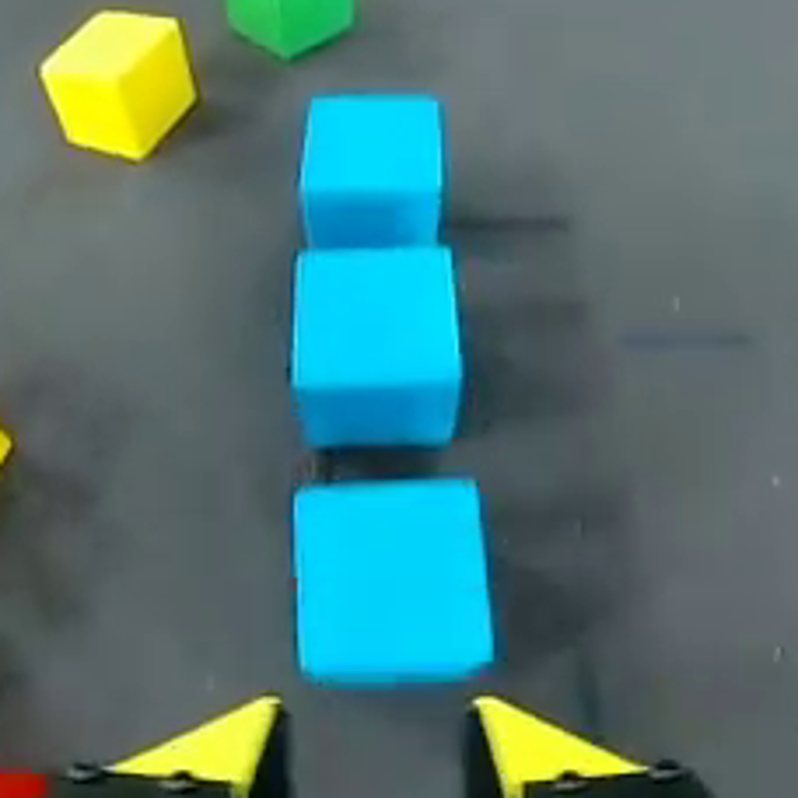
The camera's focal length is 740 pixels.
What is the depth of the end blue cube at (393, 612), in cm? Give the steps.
True size ≈ 3.2 cm
Endpoints: (393, 481), (393, 684)
Size in the image = 684 − 481 = 203 px
Distance from the camera = focal length × true size ÷ size in the image = 740 × 3.2 ÷ 203 = 11.7 cm
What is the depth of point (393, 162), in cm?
15.0
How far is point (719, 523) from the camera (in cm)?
14.7
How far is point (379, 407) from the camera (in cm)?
13.7
